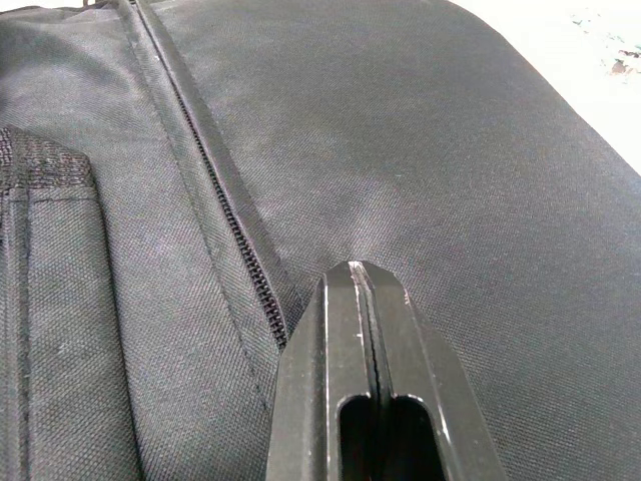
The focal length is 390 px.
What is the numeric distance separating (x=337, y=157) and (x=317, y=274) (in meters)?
0.04

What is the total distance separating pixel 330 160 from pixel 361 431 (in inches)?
3.38

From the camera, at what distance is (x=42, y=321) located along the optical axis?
0.290ft

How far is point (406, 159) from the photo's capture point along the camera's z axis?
13.1 centimetres

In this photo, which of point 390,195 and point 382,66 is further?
point 382,66

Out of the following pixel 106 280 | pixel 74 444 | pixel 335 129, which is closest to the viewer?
pixel 74 444

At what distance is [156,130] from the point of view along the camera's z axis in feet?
0.43

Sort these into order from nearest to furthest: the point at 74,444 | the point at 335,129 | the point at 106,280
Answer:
the point at 74,444
the point at 106,280
the point at 335,129

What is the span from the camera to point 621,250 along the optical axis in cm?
12.4

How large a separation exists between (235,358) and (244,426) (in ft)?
0.05

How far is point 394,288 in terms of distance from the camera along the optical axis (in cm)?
7.8

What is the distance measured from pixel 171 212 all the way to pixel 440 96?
11.3 cm

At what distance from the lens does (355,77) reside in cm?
15.6

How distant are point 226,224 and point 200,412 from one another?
0.156 feet

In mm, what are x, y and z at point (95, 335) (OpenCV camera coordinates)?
(-51, 22, 89)

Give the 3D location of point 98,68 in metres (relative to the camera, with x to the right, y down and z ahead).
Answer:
(-0.086, -0.067, 0.152)

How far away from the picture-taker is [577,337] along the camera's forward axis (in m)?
0.10

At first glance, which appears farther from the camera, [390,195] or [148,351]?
[390,195]

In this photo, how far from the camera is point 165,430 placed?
0.08m

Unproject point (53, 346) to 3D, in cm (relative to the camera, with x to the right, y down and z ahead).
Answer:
(-5.8, 2.4, 8.6)

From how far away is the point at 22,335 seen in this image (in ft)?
0.28

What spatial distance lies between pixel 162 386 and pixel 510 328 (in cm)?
8.5

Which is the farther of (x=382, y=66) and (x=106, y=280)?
(x=382, y=66)
